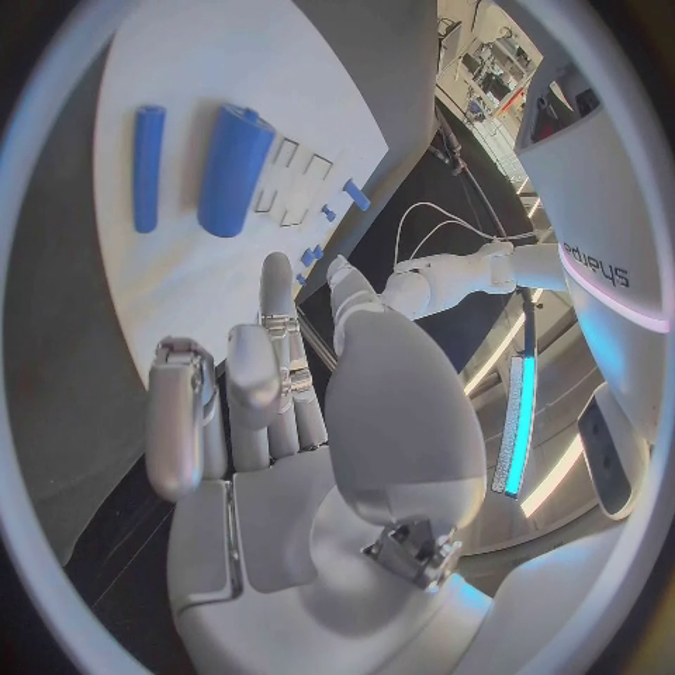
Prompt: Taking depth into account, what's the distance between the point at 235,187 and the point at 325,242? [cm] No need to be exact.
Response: approximately 34 centimeters

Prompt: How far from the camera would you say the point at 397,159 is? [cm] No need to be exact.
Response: approximately 36 centimeters

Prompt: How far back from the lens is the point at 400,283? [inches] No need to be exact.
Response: approximately 15 inches

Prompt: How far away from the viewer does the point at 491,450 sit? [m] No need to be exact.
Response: approximately 1.79 meters

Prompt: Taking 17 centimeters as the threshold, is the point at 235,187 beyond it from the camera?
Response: no

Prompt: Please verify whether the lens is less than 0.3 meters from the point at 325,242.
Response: no

